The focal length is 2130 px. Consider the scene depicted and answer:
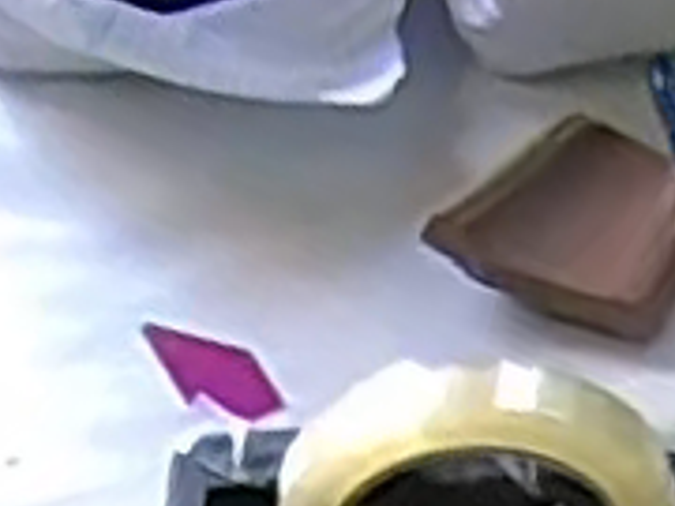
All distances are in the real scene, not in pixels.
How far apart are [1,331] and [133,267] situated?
0.054 metres

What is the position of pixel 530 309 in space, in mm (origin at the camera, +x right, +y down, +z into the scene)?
(69, 20, 759)

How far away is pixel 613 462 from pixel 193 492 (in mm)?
119

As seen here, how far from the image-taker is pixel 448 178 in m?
0.856

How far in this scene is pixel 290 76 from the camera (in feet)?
2.738

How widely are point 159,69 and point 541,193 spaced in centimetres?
16.2

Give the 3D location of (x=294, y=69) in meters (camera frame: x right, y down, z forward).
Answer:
(-0.017, -0.072, 0.833)

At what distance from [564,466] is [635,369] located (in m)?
0.188

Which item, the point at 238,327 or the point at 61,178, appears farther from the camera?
the point at 61,178

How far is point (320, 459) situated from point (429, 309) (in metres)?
0.210

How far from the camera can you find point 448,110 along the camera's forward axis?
0.859m

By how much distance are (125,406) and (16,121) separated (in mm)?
183

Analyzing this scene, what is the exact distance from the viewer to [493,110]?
2.852 feet

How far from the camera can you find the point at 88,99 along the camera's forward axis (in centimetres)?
88.8

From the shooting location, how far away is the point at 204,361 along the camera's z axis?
2.553ft

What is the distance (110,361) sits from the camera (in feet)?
2.573

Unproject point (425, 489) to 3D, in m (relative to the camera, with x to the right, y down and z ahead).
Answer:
(0.023, 0.062, 0.561)

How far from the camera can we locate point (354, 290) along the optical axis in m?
0.776

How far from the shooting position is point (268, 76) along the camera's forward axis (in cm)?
83.1
